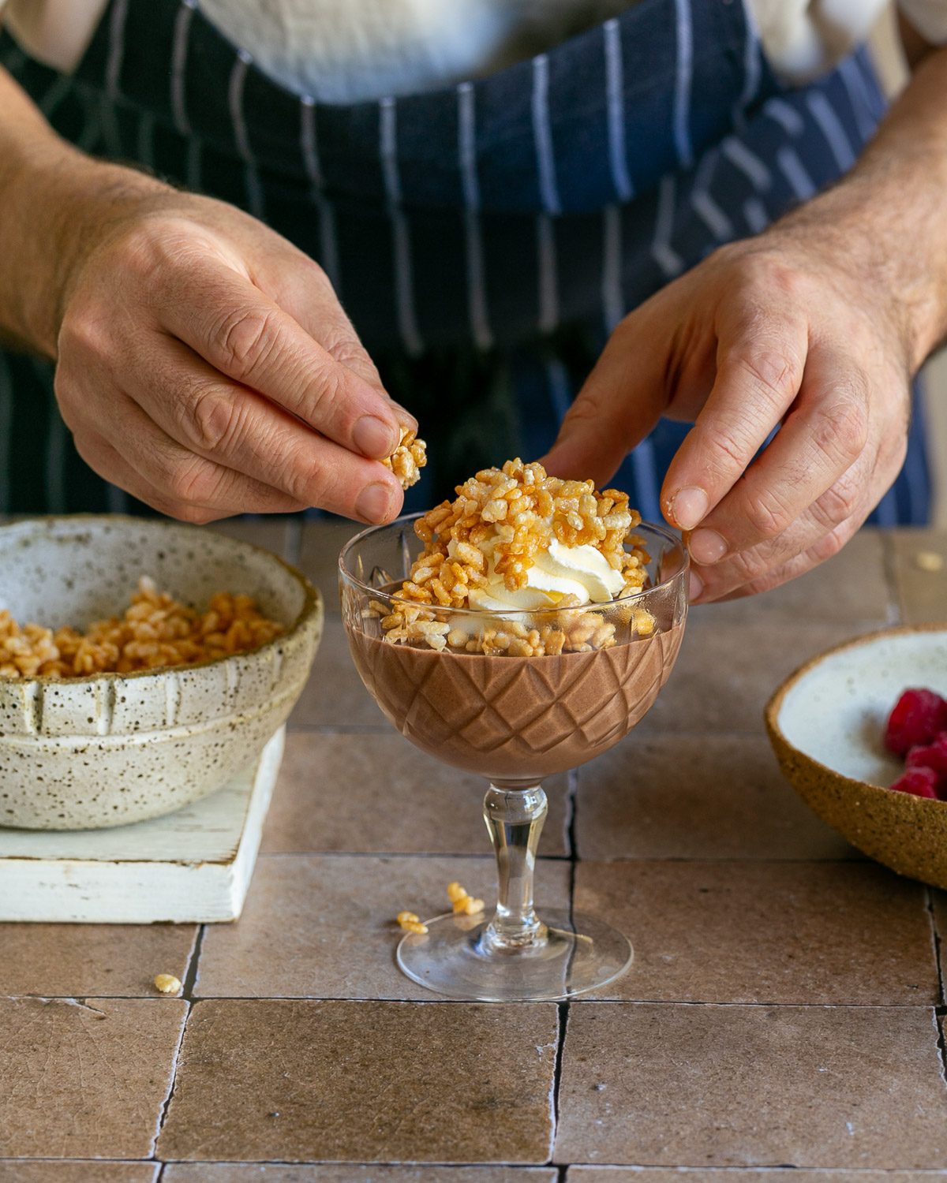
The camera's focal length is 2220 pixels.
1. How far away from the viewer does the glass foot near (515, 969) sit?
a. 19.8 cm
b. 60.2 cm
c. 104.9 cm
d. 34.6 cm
b. 60.2 cm
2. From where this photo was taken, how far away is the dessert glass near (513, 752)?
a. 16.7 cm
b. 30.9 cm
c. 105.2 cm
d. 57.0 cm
d. 57.0 cm
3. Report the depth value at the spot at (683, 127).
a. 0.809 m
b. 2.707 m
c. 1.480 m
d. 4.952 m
a. 0.809 m
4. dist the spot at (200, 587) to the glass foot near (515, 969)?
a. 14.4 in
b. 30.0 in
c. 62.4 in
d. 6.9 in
d. 6.9 in
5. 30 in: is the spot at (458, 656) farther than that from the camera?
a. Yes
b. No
b. No
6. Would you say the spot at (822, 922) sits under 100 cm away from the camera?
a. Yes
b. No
a. Yes
